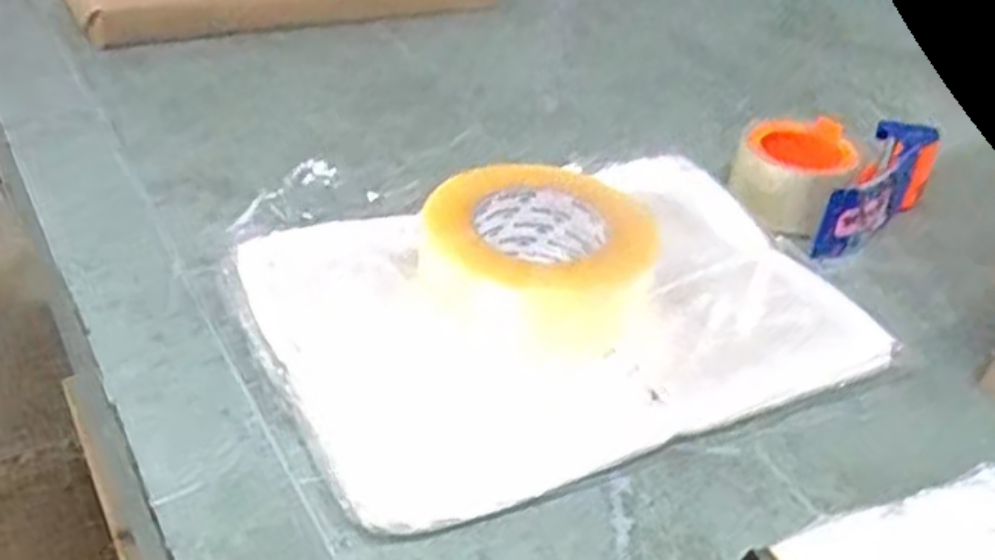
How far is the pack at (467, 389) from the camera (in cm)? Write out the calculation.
Opposite edges: (319, 465), (865, 309)
True size ≈ 33.4 cm
Size in the image = √((865 − 319)² + (465 − 309)²) = 568 px
Focal length ≈ 950 px
Depth = focal length × true size / size in the image = 950 × 33.4 / 568 = 55.9 cm
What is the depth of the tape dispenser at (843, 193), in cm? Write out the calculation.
Opposite edges: (728, 177), (930, 176)
True size ≈ 15.4 cm
Size in the image = √((930 − 728)² + (177 − 176)²) = 202 px
Depth = focal length × true size / size in the image = 950 × 15.4 / 202 = 72.4 cm
